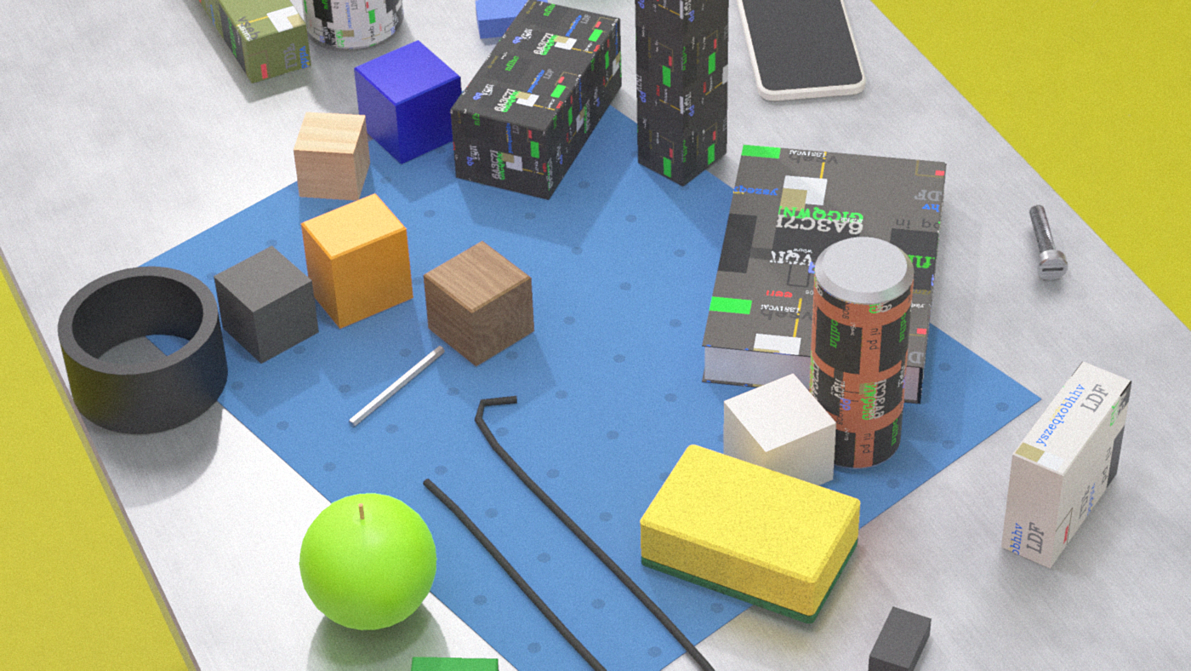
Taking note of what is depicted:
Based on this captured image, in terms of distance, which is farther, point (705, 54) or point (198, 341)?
point (705, 54)

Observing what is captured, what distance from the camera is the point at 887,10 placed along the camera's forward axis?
282.9 centimetres

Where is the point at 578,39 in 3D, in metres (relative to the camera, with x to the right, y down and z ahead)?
(-0.011, -0.191, 1.649)

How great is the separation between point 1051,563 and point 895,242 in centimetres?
24.6

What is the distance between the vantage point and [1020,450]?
53.05 inches

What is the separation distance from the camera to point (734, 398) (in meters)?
1.421

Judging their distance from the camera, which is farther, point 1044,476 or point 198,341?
point 198,341

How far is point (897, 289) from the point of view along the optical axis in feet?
4.442

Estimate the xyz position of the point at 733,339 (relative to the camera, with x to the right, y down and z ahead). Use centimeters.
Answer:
(8.0, 0.2, 147.8)

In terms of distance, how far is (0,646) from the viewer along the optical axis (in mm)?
2189

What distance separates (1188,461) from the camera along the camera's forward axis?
1.440 metres

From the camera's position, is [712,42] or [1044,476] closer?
[1044,476]

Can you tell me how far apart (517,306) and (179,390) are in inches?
7.99

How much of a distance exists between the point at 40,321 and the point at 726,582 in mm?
468

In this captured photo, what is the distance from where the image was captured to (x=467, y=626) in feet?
4.478

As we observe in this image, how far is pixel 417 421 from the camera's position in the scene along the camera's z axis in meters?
1.478

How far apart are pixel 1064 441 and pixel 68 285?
2.039ft
